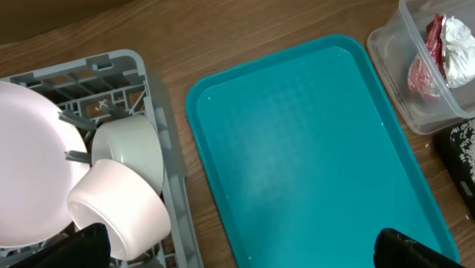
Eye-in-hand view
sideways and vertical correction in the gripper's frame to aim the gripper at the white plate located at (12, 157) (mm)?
left by 272 millimeters, down by 87 millimeters
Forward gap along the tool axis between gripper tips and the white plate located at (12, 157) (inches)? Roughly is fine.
8 inches
